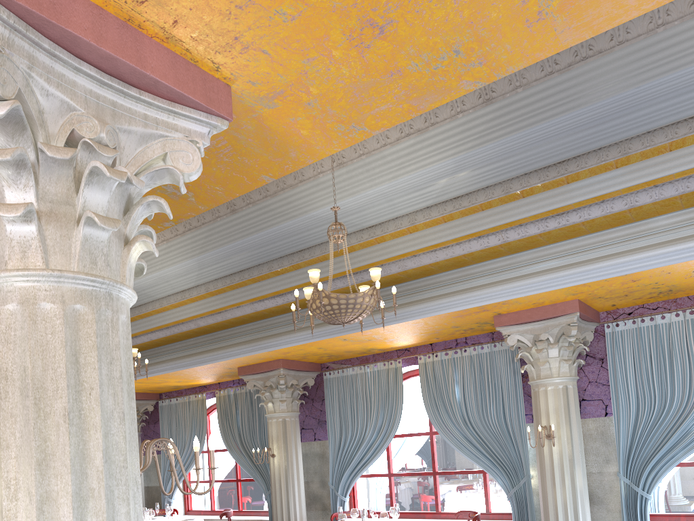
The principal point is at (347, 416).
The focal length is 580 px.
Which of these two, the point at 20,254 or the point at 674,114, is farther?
the point at 674,114

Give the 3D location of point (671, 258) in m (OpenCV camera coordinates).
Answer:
(3.15, -1.54, 5.64)

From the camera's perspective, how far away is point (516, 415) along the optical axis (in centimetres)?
823

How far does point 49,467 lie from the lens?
2.01 metres

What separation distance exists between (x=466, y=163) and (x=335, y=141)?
3330mm

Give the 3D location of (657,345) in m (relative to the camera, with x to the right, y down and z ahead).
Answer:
(3.88, -0.89, 7.25)

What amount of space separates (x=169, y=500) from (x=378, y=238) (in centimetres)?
849

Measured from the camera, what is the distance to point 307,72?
7.88ft

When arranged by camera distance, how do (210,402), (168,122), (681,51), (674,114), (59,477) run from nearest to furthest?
(59,477) → (168,122) → (681,51) → (674,114) → (210,402)

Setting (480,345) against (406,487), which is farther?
(406,487)

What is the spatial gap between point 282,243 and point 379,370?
2.91m

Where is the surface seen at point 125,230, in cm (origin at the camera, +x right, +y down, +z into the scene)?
(-88, -74, 230)

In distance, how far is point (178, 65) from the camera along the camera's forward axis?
2.24 m

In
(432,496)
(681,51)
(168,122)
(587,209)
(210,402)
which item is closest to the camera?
(168,122)

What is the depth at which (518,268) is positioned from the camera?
21.8 ft

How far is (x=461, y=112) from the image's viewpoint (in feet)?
17.9

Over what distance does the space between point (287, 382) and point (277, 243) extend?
2974 millimetres

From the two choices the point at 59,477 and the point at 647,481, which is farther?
the point at 647,481

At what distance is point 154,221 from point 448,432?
6053mm

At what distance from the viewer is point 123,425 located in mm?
2197

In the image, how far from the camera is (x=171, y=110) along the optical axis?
2.29m

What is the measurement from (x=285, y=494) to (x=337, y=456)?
1108 mm

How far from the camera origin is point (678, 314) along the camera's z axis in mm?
7191
